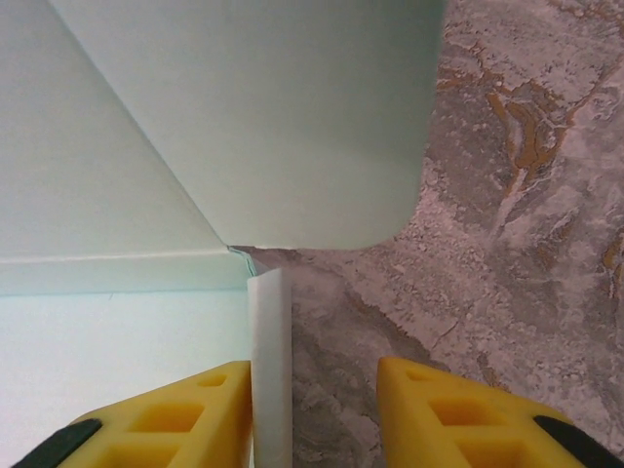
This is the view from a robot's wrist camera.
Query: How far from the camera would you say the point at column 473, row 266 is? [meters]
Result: Around 0.112 meters.
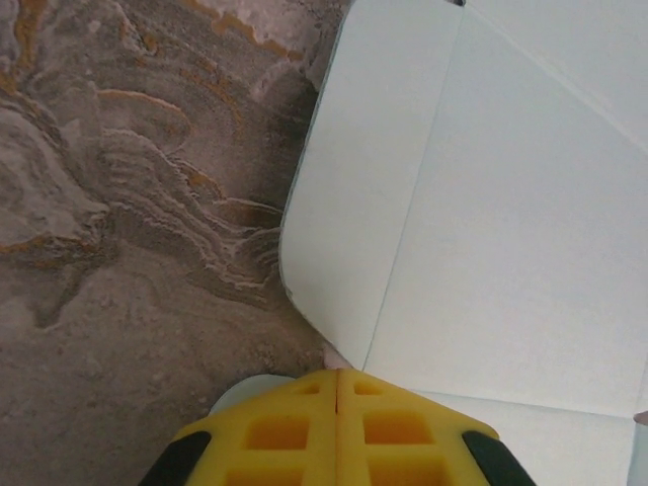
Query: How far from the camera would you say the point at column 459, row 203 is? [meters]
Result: Around 0.107 meters.
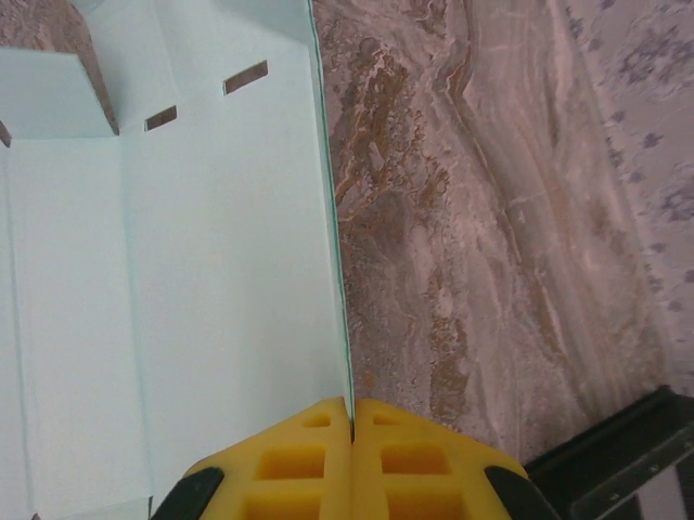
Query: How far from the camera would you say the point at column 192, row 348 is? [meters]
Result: Around 0.152 meters.
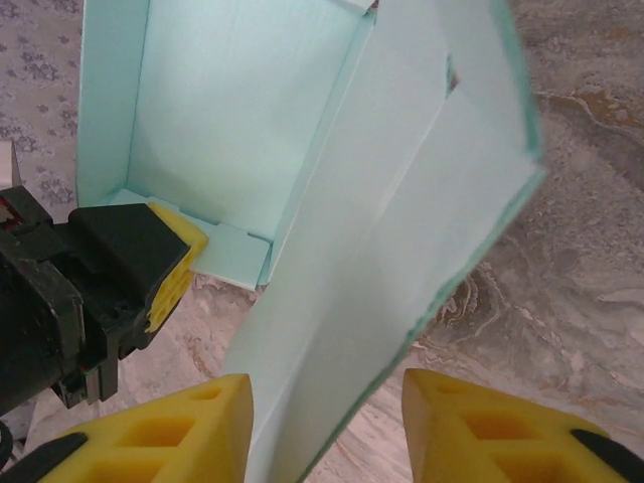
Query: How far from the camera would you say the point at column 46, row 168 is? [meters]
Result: Around 0.568 meters.
